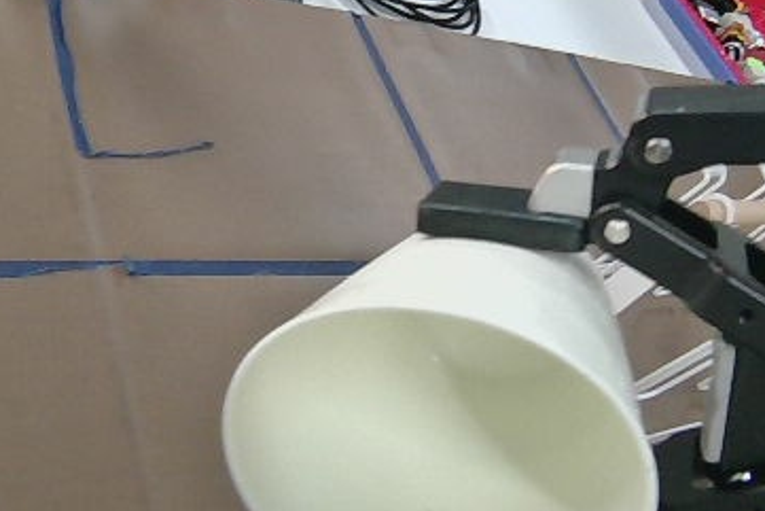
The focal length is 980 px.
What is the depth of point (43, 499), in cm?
40.7
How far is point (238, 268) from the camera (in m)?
0.525
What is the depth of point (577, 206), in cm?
24.2
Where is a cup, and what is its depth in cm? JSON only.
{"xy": [437, 446], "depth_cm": 25.9}
